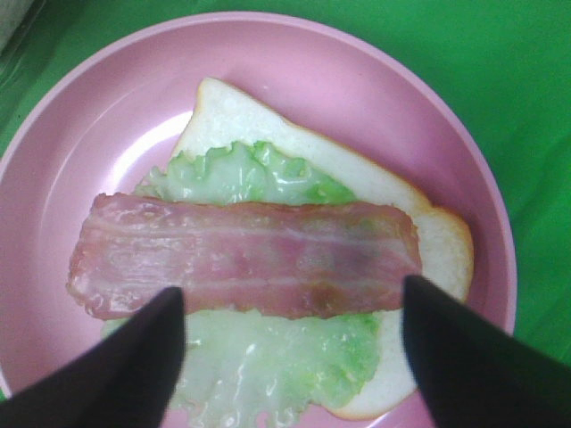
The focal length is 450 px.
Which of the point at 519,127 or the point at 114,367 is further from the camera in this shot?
the point at 519,127

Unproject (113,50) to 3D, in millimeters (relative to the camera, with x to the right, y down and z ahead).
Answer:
(-65, -56, 170)

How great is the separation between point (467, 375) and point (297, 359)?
0.351ft

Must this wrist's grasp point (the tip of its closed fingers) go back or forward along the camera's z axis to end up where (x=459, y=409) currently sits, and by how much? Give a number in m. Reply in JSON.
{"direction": "back", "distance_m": 0.036}

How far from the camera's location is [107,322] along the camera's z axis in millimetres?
182

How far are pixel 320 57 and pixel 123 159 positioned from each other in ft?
0.311

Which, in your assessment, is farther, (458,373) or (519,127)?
(519,127)

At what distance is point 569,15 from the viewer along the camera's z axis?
199 millimetres

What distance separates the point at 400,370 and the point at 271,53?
13.9 centimetres

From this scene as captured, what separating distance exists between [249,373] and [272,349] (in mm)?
13

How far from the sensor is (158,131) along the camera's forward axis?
0.194 meters

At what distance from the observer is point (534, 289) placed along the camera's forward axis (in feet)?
0.676

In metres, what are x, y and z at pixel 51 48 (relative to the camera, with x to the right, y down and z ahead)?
(-0.105, -0.067, 0.202)

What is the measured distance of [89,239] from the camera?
16.4 cm

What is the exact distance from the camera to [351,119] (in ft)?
0.634

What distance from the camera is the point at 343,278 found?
0.154 m

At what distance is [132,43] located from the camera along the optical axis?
0.170m

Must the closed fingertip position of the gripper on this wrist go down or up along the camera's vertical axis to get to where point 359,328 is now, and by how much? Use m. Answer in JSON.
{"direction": "down", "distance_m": 0.020}

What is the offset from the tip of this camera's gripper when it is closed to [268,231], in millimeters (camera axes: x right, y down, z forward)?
(-6, -20, 35)

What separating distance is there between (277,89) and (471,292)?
0.116m

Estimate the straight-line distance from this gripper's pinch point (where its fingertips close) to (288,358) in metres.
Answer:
0.066

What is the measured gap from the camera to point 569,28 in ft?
0.656

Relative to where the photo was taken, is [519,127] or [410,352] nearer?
[410,352]

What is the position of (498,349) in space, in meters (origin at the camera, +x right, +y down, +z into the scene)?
(0.038, 0.027, 0.082)

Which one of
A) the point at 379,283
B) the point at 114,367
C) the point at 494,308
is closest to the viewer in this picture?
the point at 114,367

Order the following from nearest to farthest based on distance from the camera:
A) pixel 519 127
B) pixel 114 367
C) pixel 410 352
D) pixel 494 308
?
pixel 114 367
pixel 410 352
pixel 494 308
pixel 519 127

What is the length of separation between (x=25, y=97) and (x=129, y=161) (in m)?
0.058
